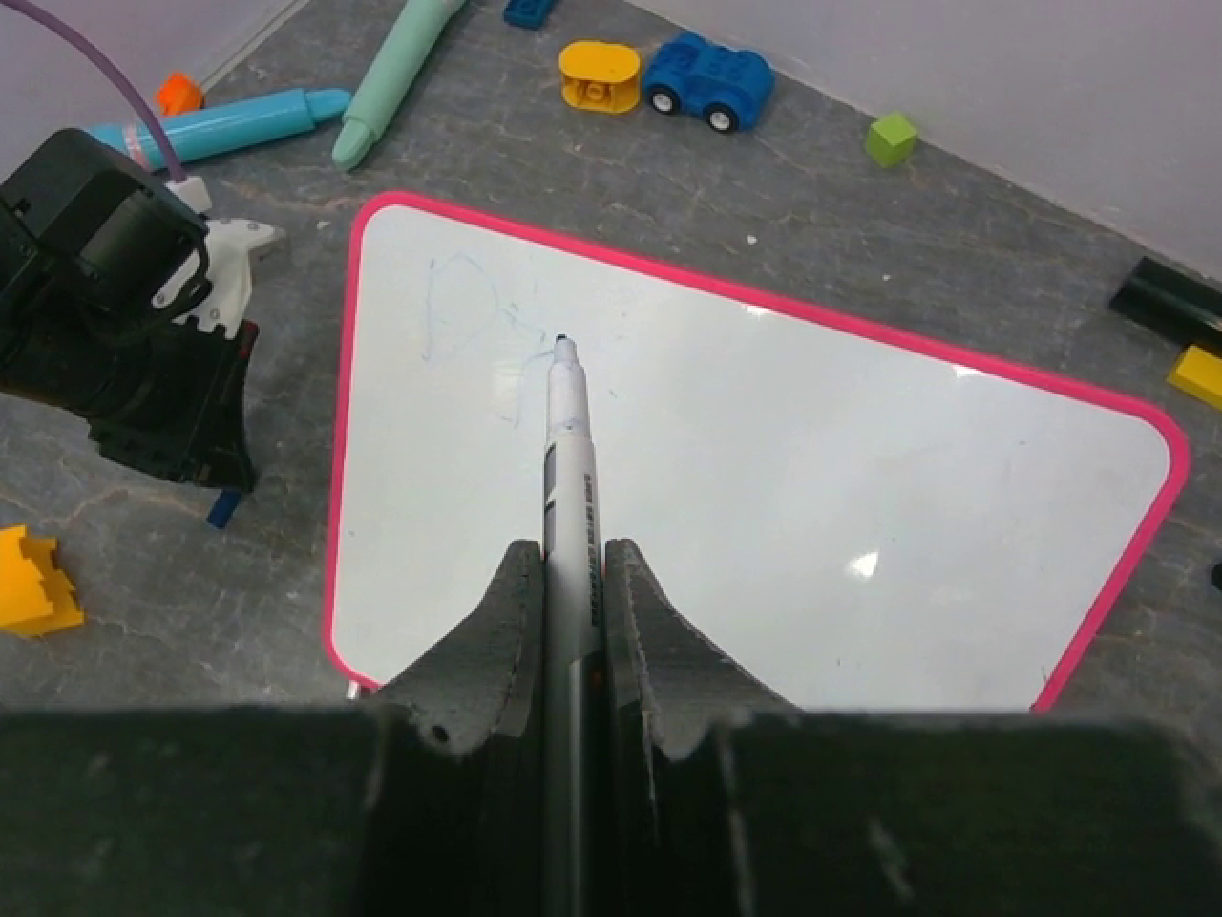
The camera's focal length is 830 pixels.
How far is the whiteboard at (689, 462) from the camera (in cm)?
35.9
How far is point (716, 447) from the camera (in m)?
0.354
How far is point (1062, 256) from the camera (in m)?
0.574
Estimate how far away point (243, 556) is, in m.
0.535
